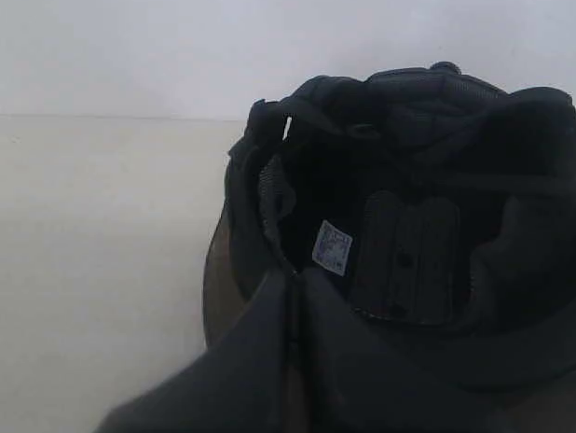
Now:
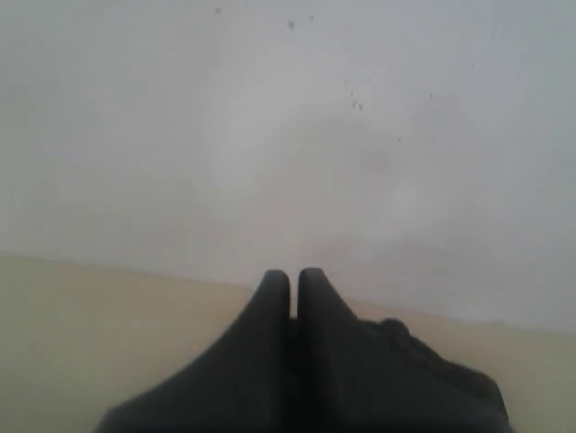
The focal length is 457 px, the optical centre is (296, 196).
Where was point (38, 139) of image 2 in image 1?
out of view
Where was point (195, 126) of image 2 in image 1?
out of view
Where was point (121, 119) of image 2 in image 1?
out of view
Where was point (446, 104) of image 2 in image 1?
out of view
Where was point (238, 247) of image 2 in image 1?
[265, 78]
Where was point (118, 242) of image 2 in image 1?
[140, 88]
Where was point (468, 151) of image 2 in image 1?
out of view
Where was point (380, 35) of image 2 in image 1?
out of view
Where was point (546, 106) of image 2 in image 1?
out of view
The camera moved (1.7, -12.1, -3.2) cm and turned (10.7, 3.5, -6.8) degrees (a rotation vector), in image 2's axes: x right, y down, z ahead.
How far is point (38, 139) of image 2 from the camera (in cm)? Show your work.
In image 1: out of view, so can't triangulate
Depth by eye ≈ 58.7 cm
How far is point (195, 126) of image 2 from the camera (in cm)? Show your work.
In image 1: out of view, so can't triangulate
Depth by eye ≈ 56.8 cm
